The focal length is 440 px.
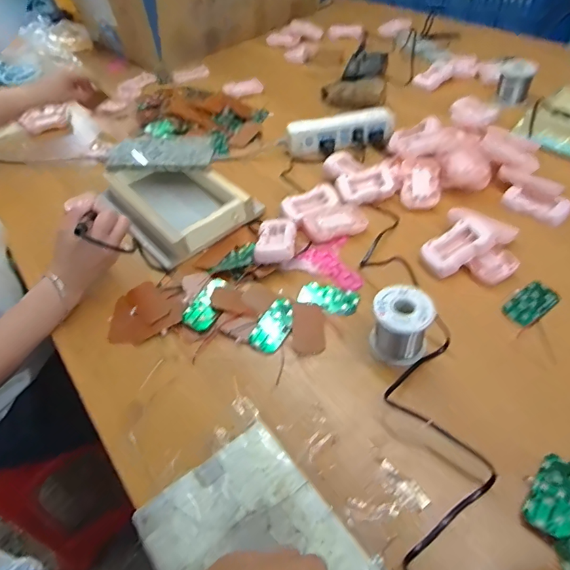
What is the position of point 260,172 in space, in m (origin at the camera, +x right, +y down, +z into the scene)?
(-0.044, -0.204, 0.793)

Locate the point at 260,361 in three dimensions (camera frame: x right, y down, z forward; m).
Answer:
(-0.028, 0.087, 0.501)

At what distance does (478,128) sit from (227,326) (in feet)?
1.763

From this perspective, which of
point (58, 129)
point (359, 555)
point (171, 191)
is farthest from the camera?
point (58, 129)

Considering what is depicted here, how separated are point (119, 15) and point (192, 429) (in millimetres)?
1061

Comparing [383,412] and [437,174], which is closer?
[383,412]

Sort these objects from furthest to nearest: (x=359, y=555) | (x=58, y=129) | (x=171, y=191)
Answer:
1. (x=58, y=129)
2. (x=171, y=191)
3. (x=359, y=555)

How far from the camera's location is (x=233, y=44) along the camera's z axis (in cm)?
119.5

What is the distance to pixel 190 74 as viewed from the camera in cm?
107.5

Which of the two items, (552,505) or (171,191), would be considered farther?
(171,191)

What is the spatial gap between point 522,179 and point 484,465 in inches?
17.45

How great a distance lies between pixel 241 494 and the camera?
401mm

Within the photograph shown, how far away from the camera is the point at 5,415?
0.658 meters

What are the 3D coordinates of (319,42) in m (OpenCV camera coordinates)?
(0.089, -0.620, 1.121)

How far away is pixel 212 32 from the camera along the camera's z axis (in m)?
1.158

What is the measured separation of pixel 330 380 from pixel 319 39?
99.5 centimetres

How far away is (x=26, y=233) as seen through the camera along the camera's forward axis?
0.869 meters

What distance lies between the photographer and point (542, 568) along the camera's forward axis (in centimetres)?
34.8

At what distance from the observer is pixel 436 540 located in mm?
368

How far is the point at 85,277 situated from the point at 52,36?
0.966 meters

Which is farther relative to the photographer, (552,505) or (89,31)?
(89,31)

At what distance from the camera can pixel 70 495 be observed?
1.193 m

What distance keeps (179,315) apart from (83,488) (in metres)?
0.936
